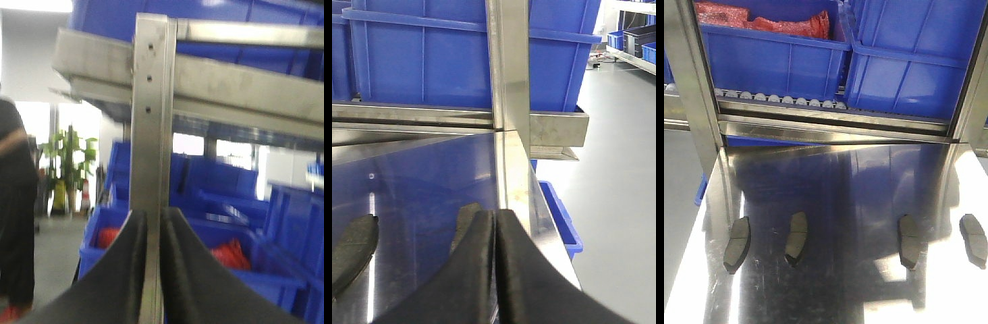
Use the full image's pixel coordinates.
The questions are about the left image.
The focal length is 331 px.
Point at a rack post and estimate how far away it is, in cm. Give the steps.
Location: (149, 102)
Endpoints: (130, 168), (169, 169)
Size in pixels = √((169 - 130)² + (169 - 168)²) = 39 px
Physical size ≈ 6.5 cm
Distance from the camera = focal length × physical size / size in pixels = 331 × 6.5 / 39 = 55.2 cm
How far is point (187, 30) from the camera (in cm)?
56.5
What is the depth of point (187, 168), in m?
1.271
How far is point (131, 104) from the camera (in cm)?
59.1
